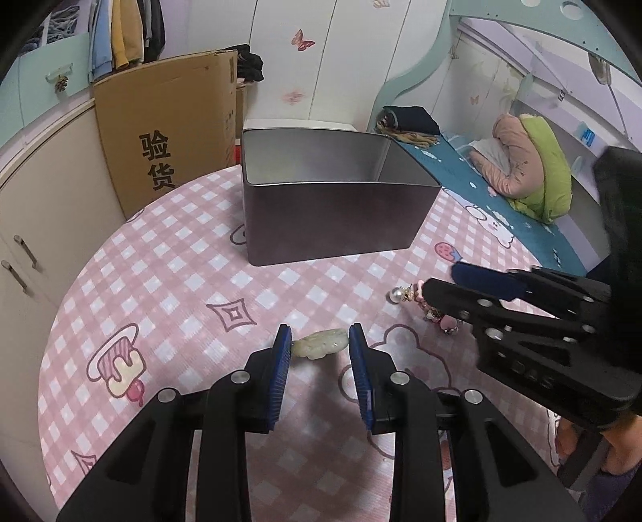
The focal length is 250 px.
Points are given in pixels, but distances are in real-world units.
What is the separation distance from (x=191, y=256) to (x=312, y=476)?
0.17 meters

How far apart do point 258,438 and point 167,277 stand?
12.7 cm

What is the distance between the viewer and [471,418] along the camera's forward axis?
0.180 feet

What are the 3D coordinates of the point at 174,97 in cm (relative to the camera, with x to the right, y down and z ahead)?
(-42.2, -48.9, 48.4)

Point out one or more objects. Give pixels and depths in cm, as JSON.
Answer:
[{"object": "pink checked tablecloth", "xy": [168, 289], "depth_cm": 15.3}, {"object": "pearl", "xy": [395, 296], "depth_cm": 17.9}, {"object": "pale green stone pendant", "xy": [321, 343], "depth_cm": 12.7}]

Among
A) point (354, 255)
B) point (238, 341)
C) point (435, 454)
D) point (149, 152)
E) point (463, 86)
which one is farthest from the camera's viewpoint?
point (463, 86)

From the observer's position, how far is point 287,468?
9.9 cm

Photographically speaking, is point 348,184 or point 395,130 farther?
point 395,130

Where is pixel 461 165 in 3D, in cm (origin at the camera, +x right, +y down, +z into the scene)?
(82.8, -61.9, 122.1)

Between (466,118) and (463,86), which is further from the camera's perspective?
(466,118)

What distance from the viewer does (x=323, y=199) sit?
0.484 ft

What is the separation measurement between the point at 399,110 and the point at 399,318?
1.42 metres

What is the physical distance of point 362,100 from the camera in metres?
1.25

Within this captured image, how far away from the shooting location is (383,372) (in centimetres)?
8.4

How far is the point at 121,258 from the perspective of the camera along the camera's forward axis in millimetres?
159

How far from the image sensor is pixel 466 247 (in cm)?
23.9

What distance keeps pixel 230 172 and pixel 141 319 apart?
188 mm

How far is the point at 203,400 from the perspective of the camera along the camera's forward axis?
0.07 m
